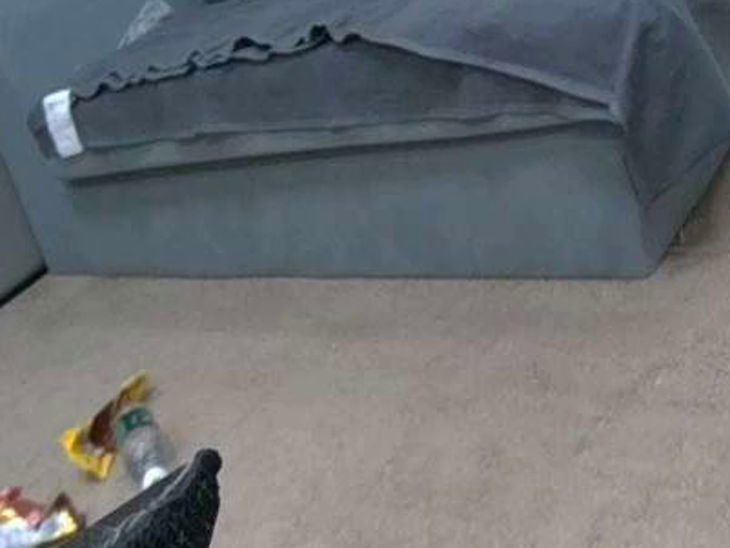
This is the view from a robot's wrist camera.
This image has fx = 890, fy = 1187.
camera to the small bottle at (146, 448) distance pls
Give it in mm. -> 1127
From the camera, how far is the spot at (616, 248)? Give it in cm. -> 111.9
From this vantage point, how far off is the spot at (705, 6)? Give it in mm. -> 1058
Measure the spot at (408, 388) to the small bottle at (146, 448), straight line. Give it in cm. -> 32.4
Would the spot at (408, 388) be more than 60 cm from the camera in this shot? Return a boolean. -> True
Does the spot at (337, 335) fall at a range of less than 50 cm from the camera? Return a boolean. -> False
